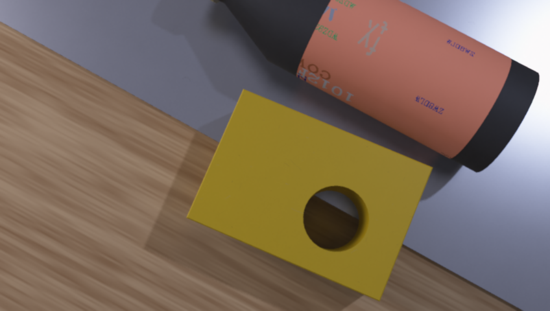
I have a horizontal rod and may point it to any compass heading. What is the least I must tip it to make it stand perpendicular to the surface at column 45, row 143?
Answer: 90 deg
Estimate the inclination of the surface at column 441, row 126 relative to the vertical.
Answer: 39 deg
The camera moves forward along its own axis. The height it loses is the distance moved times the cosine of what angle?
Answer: 7 deg
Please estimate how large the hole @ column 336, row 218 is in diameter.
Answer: 3.2 centimetres
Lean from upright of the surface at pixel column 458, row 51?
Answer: 67 deg
